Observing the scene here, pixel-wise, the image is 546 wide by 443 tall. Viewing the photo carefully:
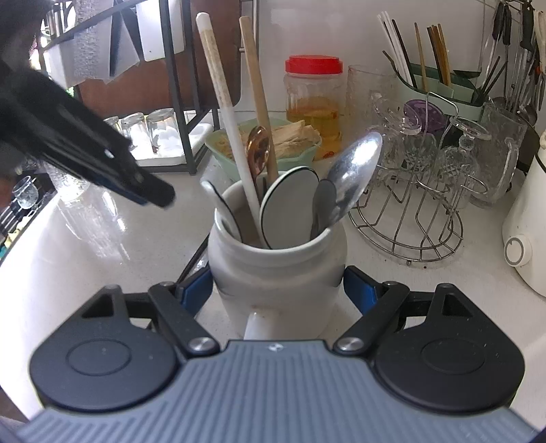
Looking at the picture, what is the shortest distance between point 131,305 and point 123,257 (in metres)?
0.236

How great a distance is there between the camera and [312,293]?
111 mm

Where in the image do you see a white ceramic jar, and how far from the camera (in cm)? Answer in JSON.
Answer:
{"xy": [276, 273], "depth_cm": 10.2}

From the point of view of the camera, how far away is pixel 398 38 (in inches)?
10.54

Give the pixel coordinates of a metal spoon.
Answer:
(354, 170)

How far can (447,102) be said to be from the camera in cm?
29.3

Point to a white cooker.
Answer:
[525, 239]

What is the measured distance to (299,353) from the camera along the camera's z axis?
54mm

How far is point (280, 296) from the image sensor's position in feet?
0.349

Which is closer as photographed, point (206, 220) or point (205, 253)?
point (205, 253)

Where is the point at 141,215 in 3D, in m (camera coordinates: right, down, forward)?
(-0.192, 0.009, 0.323)

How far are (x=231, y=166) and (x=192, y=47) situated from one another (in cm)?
22.1

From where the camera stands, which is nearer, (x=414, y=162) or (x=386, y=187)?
(x=414, y=162)

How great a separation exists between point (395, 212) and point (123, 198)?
411 mm

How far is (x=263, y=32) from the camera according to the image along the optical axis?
372mm

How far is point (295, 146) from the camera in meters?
0.295

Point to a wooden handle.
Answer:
(256,75)

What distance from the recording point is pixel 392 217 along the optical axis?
30.3 cm

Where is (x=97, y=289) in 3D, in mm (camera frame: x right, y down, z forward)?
(-206, 92, 225)

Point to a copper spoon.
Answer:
(259, 150)

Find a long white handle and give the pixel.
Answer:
(222, 99)

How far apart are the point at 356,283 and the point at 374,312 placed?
0.040 meters

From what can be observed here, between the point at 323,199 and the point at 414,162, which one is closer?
the point at 323,199
